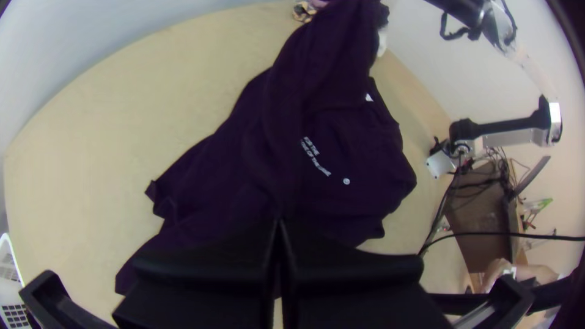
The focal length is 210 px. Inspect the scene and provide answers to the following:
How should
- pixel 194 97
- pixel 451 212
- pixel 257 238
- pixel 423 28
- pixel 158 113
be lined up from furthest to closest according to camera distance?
pixel 423 28 → pixel 451 212 → pixel 194 97 → pixel 158 113 → pixel 257 238

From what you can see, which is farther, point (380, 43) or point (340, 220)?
point (380, 43)

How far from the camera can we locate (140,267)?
0.113 ft

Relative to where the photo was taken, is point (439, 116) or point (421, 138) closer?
point (421, 138)

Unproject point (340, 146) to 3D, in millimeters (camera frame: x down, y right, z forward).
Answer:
(-30, 82, 351)

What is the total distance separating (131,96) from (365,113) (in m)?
0.459

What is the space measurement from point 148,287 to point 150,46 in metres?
0.526

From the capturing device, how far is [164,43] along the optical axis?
0.361m

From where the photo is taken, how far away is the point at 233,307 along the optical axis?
1.34 inches

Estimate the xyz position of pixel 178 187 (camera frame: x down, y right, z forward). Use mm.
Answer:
(32, -157, 262)

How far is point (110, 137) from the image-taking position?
0.841 ft

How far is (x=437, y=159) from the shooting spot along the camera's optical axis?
0.418m

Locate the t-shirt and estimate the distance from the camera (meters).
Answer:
[340,140], 0.352 meters

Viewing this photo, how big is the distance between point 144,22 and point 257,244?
59.4cm

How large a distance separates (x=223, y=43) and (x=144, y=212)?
0.386m

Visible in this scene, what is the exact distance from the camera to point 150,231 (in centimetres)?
23.3

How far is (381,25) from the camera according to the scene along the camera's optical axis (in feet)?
1.545

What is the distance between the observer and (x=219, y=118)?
32.8cm
